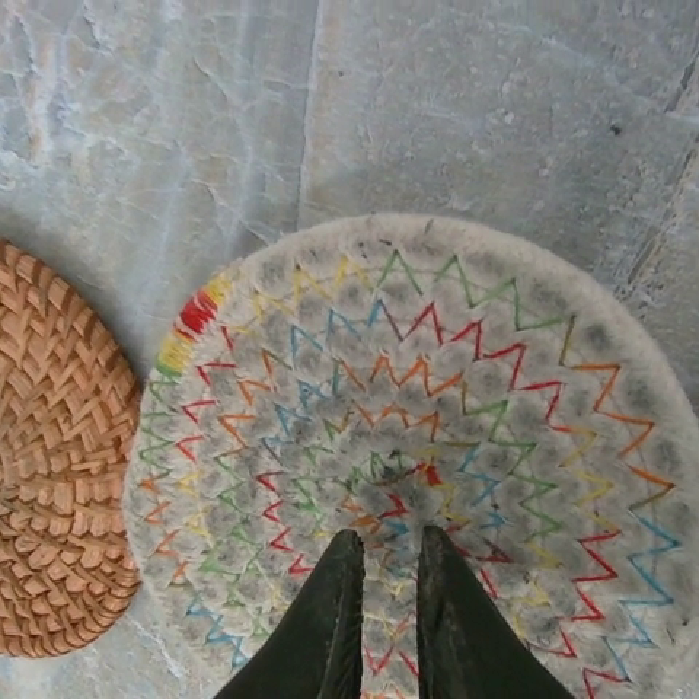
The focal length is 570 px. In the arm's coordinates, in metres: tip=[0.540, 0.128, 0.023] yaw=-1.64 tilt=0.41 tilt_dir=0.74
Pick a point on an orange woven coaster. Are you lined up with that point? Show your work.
Orange woven coaster: at (9, 437)
Where the gripper would land: (397, 547)
Gap right in the image: about -0.090 m
Gap up in the image: about 0.010 m
Image right, in the arm's axes = (cos(yaw), sin(yaw)) = (cos(-1.64), sin(-1.64)) = (-0.069, -0.998)
Image up, in the arm's axes = (-sin(yaw), cos(yaw)) = (0.998, -0.069)
Move = gap right * image right + gap up * image up = -0.090 * (-0.069, -0.998) + 0.010 * (0.998, -0.069) = (0.016, 0.089) m
New position = tip + move = (0.540, 0.128) + (0.016, 0.089) = (0.556, 0.217) m
Length of the move = sqrt(0.016^2 + 0.089^2) = 0.090 m
Lined up (within 0.02 m)? 0.090 >= 0.02, so no
